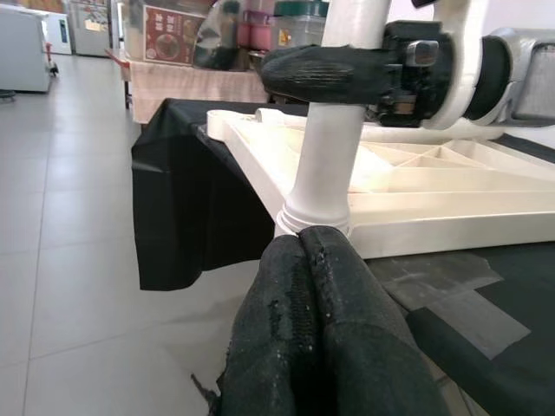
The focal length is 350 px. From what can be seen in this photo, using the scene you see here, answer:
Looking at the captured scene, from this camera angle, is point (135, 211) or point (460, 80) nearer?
point (460, 80)

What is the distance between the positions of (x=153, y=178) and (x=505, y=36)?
696mm

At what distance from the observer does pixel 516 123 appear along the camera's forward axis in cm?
21.1

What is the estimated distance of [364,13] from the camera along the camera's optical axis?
18.5cm

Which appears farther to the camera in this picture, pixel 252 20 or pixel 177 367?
pixel 252 20

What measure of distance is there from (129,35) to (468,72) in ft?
4.481

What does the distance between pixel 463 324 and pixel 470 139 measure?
1.590 ft

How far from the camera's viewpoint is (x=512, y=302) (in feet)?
0.891

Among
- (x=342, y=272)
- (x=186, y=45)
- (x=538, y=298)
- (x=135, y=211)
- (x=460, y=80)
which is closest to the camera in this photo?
(x=342, y=272)

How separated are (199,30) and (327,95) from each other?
1.263m

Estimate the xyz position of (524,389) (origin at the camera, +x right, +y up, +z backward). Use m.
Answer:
(0.140, -0.104, -0.201)

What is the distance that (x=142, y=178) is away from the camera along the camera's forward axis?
0.763 meters

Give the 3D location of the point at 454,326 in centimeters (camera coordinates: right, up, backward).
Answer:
(11.9, -8.1, -24.0)

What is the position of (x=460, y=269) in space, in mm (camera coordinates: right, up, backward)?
(155, -53, -302)

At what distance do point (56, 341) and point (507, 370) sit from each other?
1.057m

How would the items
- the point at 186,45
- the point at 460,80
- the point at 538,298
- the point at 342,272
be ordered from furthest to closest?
the point at 186,45 → the point at 538,298 → the point at 460,80 → the point at 342,272

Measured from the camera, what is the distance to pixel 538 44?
0.616 feet

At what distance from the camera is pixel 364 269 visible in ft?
0.237

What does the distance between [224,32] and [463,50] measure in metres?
1.324

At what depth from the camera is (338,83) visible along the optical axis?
0.606 feet

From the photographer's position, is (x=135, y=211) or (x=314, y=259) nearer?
(x=314, y=259)

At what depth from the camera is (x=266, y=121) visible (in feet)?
1.643

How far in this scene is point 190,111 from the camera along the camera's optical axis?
655mm
